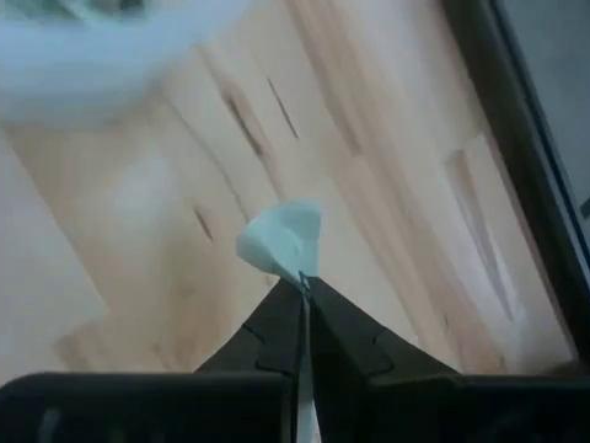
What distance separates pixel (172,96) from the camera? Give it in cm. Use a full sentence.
Pixel (172,96) appears at a camera distance of 14.9 centimetres.
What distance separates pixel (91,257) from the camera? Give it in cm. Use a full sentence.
Pixel (91,257) appears at a camera distance of 13.1 centimetres.
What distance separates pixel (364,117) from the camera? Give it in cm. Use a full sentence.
Pixel (364,117) appears at a camera distance of 19.6 centimetres.
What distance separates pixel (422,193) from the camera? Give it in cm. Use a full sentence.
Pixel (422,193) appears at a camera distance of 21.1 centimetres.
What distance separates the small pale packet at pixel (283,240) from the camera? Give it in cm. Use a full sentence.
The small pale packet at pixel (283,240) appears at a camera distance of 11.6 centimetres.
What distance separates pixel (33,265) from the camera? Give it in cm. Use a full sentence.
Pixel (33,265) appears at a camera distance of 12.2 centimetres.
